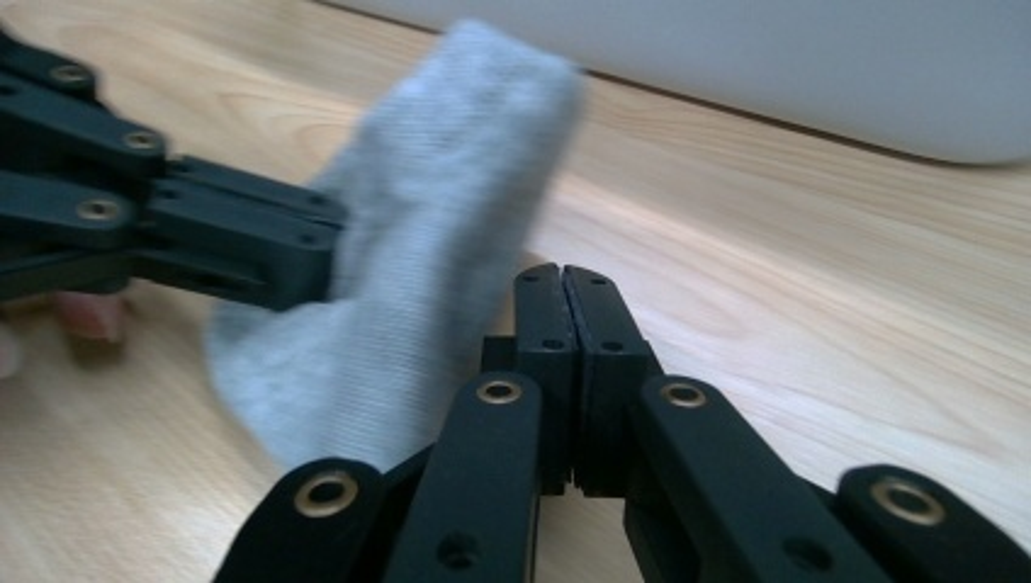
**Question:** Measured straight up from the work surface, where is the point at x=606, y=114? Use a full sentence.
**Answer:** Measured up from the work surface, the point at x=606, y=114 is at 0 cm.

